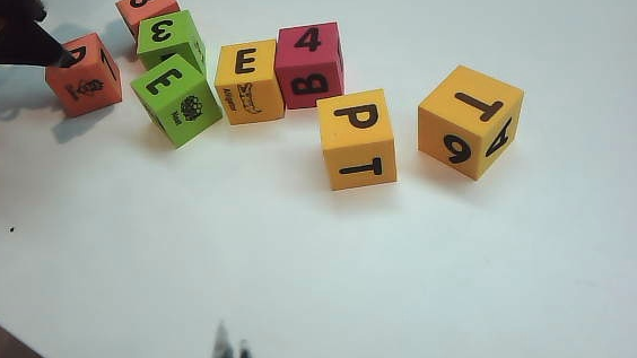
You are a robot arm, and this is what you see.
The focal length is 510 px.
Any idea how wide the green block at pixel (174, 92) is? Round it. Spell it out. Six centimetres
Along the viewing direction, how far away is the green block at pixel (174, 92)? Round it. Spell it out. Forty-three centimetres
